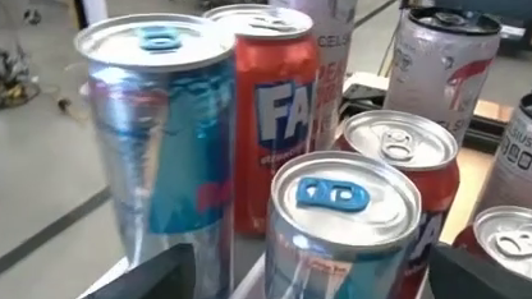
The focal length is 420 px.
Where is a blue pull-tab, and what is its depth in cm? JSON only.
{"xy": [339, 194], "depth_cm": 14.2}
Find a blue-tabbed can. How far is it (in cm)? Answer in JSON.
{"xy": [160, 56], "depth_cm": 13.0}
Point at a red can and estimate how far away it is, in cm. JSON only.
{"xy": [516, 237], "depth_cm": 19.9}
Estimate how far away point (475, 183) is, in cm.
51.3
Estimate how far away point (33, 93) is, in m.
2.449
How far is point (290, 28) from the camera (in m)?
0.199
